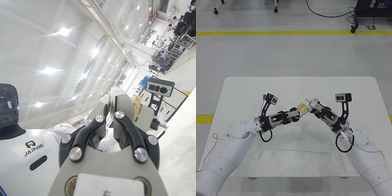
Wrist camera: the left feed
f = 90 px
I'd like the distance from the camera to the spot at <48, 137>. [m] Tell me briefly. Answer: 0.45 metres from the camera.
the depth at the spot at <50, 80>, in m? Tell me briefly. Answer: Estimated at 3.48 metres.
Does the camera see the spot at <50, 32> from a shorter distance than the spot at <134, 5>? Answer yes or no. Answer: yes
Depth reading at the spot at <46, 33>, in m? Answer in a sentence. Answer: It's about 2.46 metres away.
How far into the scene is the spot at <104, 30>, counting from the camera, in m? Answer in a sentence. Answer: The spot at <104, 30> sits about 3.54 metres away.
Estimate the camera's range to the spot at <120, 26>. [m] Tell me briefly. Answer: 4.28 metres, roughly.
